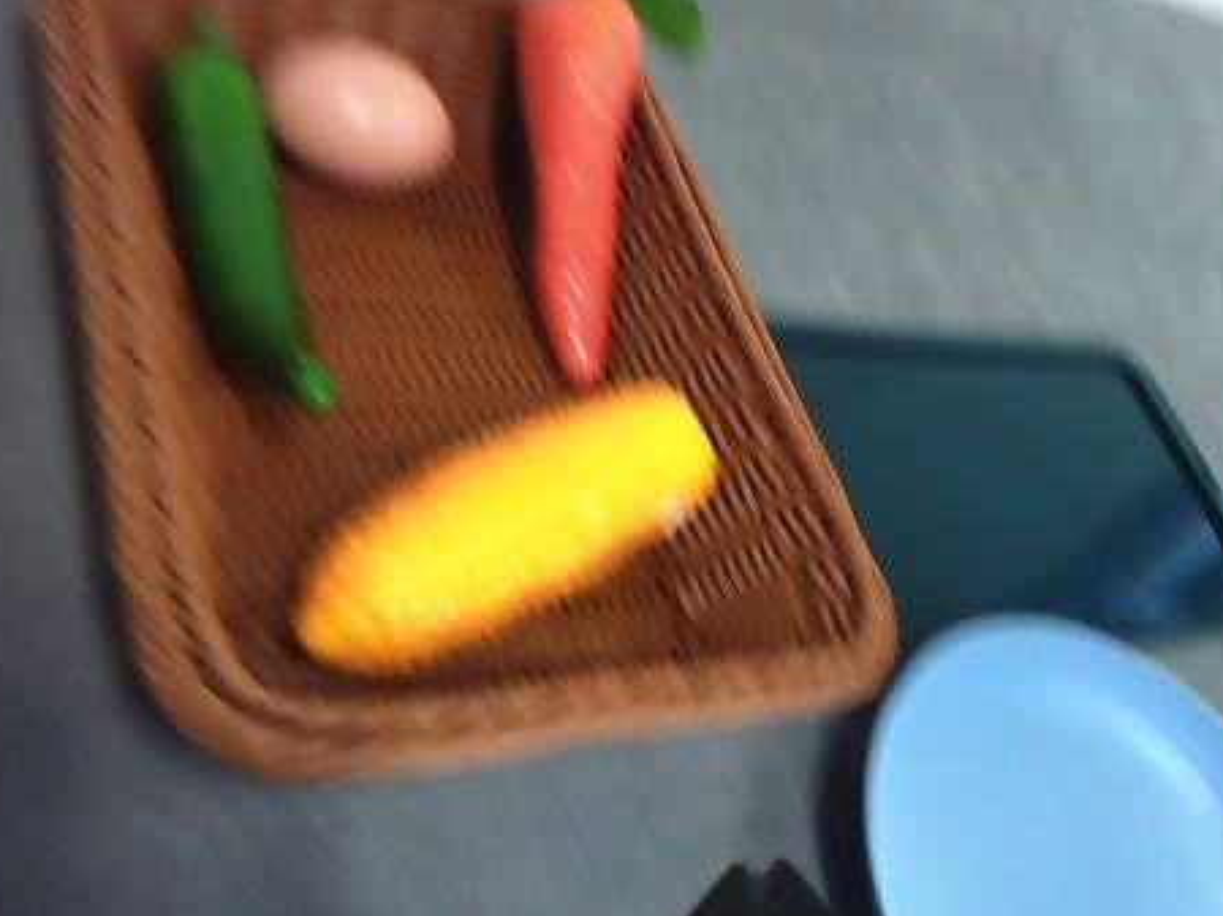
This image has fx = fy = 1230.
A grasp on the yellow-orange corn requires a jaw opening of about five centimetres.
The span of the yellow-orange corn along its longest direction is thirteen centimetres.
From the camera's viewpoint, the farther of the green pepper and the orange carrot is the orange carrot.
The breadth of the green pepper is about three centimetres.
